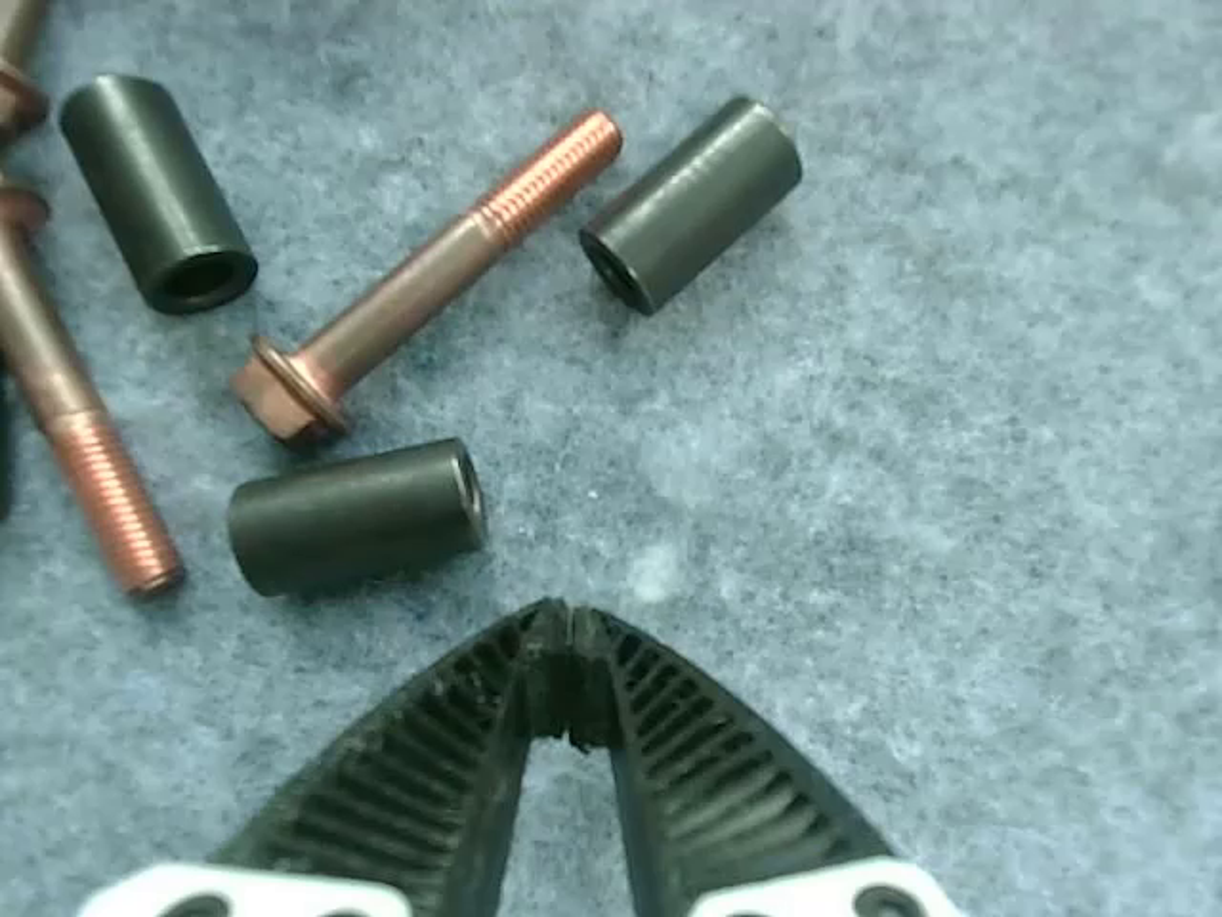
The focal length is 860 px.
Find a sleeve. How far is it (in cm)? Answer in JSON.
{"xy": [352, 514], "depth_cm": 12.4}
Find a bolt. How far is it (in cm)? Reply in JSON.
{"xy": [428, 268], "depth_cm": 13.6}
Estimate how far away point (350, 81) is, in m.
0.150
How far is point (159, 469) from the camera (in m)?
0.139
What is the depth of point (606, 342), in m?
0.143
